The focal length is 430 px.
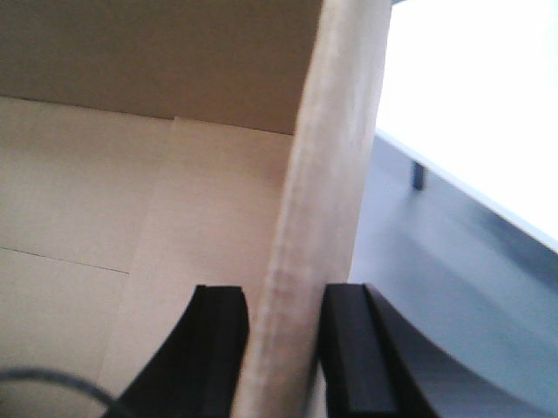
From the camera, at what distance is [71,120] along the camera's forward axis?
0.368 meters

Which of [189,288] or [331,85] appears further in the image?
[189,288]

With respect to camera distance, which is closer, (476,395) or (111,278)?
(476,395)

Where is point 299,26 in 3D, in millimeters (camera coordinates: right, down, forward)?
(9, -69, 178)

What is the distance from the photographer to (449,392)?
6.6cm

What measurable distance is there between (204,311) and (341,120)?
2.10 inches

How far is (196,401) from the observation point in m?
0.073

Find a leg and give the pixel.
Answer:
[419, 177]

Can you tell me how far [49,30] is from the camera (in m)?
0.240

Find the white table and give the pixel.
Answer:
(471, 104)

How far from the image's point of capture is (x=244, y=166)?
13.12 inches

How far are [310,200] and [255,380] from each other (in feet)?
0.106

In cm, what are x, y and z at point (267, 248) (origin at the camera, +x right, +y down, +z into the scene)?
(-0.8, 4.1, 32.3)

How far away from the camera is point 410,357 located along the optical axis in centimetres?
7.6

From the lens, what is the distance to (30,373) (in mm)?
323

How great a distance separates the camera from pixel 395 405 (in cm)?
7.3

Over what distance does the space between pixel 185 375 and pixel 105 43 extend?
219mm

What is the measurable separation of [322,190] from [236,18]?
122 millimetres

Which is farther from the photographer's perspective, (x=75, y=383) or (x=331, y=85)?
(x=75, y=383)
